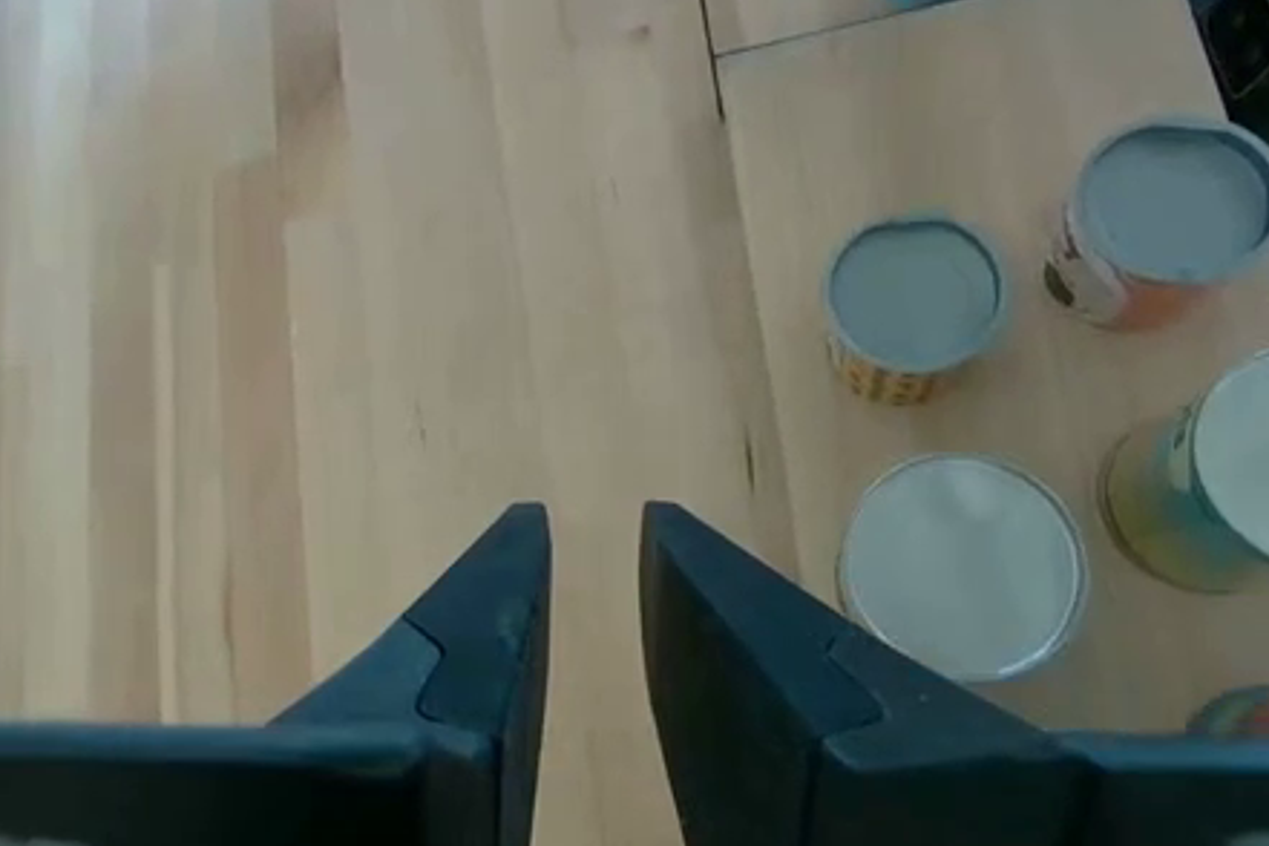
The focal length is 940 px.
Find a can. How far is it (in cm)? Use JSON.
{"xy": [1175, 211], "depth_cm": 31.3}
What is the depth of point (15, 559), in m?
0.563
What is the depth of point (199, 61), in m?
0.620
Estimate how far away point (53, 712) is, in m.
0.528
